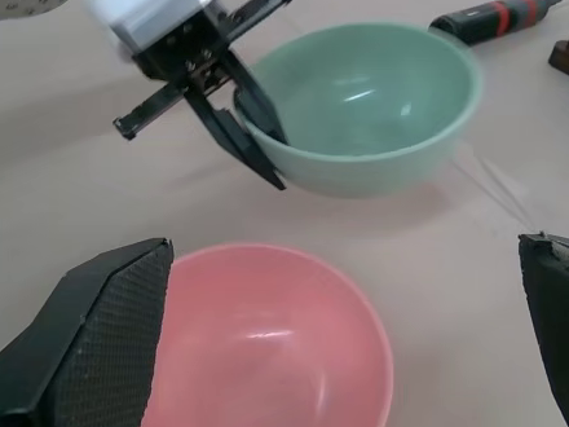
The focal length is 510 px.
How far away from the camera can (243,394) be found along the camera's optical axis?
0.877ft

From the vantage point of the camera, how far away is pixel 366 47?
0.338 metres

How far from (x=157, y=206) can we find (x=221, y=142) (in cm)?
8.1

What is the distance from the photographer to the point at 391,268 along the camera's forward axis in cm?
31.7

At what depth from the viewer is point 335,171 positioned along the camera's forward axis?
0.897 ft

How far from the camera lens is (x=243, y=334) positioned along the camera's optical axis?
0.285 meters

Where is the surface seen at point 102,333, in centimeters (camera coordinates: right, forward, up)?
(-2.5, 7.1, -1.6)

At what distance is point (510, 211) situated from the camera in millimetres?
356

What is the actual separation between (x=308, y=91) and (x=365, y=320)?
0.158 meters

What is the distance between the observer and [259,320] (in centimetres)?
28.9

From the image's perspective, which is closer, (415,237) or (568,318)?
(568,318)

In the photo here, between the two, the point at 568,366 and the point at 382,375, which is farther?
the point at 382,375

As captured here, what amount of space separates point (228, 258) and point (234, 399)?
2.86 inches

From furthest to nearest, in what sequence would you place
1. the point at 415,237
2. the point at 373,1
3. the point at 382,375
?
the point at 373,1 → the point at 415,237 → the point at 382,375

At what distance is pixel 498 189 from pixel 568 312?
311 millimetres

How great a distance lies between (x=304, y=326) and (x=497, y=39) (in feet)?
1.305

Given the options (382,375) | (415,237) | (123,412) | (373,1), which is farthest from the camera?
(373,1)

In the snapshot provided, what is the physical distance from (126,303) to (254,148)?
215 millimetres

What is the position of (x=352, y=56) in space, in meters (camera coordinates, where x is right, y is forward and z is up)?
(0.046, 0.340, 0.106)

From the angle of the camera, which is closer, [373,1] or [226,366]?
[226,366]

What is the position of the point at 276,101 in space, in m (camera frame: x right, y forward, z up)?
(-0.005, 0.322, 0.071)

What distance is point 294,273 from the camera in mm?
272

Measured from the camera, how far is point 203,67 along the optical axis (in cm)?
26.1
